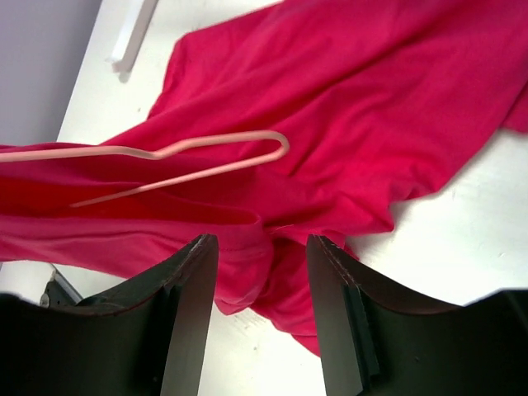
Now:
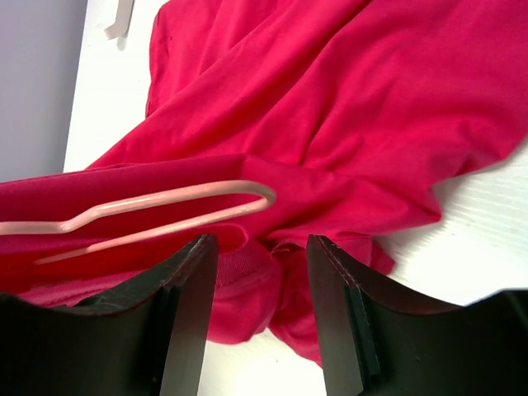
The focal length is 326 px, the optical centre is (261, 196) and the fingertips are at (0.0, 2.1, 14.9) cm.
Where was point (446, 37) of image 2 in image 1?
[408, 106]
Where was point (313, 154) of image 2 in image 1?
[305, 171]
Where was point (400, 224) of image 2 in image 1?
[366, 230]
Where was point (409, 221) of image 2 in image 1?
[372, 229]
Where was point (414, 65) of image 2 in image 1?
[385, 121]
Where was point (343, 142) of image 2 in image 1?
[330, 166]
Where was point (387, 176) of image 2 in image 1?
[359, 194]
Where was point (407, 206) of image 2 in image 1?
[371, 218]
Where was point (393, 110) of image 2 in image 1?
[368, 149]
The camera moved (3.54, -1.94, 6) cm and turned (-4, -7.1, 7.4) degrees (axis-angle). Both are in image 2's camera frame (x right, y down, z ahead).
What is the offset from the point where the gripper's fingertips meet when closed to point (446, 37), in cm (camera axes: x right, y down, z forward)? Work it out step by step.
Match in image 1: (408, 106)
Lens distortion: small
With the camera's turn undone = (408, 106) rotated by (4, 7.1, -7.4) degrees = (448, 51)
Disparity in y = 51 − 37 = 14 px
Pixels from centre = 51 − 196 = -145 px
Depth = (focal length × move down − pixels from centre × move ahead) ÷ disparity = (326 × (-1.94) − (-145) × 6) ÷ 14 = (-632.44 − (-870)) ÷ 14 = 237.56 ÷ 14 = 17.0 cm
Right of the camera ≈ 9.8 cm
Down from the camera ≈ -8.4 cm
From the fingertips = (right, down, depth) − fingertips = (9.8, -8.4, 17.0) − (0.0, 2.1, 14.9) = (9.8, -10.5, 2.1) cm
Is that point where the fingertips would close? no
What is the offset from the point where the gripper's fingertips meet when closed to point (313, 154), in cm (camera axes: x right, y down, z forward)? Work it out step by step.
Match in image 1: (305, 171)
Lens distortion: small
With the camera's turn undone = (305, 171) rotated by (4, 7.1, -7.4) degrees = (342, 139)
Disparity in x = 342 − 313 = 29 px
Pixels from centre = 342 − 261 = 81 px
Depth = (focal length × move right − pixels from centre × move ahead) ÷ disparity = (326 × 3.54 − 81 × 6) ÷ 29 = (1154.04 − 486) ÷ 29 = 668.04 ÷ 29 = 23.0 cm
Right of the camera = (x − centre x) × depth ÷ focal length = (313 − 261) × 23.0 ÷ 326 = 3.7 cm
Down from the camera = (y − centre y) × depth ÷ focal length = (154 − 196) × 23.0 ÷ 326 = -3.0 cm
From the fingertips = (right, down, depth) − fingertips = (3.7, -3.0, 23.0) − (0.0, 2.1, 14.9) = (3.7, -5.1, 8.1) cm
Is that point where the fingertips would close? no
